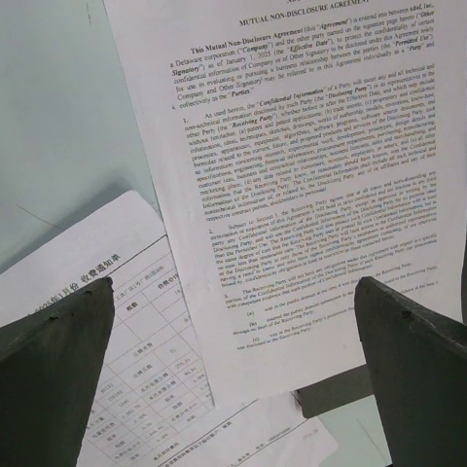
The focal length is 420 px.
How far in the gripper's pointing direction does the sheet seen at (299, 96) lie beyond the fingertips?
Approx. 0.139 meters.
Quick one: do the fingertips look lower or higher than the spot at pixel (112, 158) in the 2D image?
In the 2D image, the fingertips appear lower than the spot at pixel (112, 158).
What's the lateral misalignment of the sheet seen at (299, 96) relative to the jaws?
I'd say 0.038 meters to the right.
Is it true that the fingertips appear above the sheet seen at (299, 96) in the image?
No.
